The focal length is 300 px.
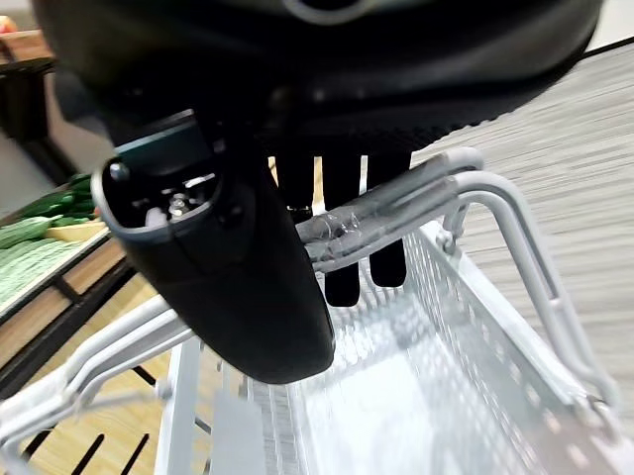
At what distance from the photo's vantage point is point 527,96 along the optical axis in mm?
63

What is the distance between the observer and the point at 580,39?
5.6 cm

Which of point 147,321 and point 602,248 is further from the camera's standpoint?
point 602,248

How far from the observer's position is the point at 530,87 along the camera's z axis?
61mm

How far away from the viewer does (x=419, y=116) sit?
0.205 ft

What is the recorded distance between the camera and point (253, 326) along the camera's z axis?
0.212 feet

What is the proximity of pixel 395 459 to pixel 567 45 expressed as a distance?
1.247 ft

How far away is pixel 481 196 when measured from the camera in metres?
0.12

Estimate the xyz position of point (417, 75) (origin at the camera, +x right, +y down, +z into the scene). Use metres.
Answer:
(0.018, -0.031, 0.054)

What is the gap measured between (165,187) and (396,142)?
0.05 metres

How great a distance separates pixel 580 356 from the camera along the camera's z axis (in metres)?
0.15

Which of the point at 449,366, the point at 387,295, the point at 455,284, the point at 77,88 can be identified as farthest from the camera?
the point at 387,295

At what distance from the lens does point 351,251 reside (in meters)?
0.10

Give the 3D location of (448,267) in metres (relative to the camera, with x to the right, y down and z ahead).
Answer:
(0.118, 0.019, 0.266)

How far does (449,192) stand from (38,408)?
0.20 meters

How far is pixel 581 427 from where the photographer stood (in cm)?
15.0

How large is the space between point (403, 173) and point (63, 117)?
94mm

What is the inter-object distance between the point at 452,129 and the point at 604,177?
1426 mm

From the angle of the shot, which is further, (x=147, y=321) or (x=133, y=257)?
(x=147, y=321)

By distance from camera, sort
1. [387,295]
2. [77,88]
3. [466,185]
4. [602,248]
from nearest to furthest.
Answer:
1. [77,88]
2. [466,185]
3. [387,295]
4. [602,248]

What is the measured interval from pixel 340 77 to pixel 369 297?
1.455 feet

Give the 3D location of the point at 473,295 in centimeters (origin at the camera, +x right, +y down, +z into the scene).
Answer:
(12.2, 3.8, 23.2)

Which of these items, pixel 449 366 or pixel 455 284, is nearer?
pixel 455 284
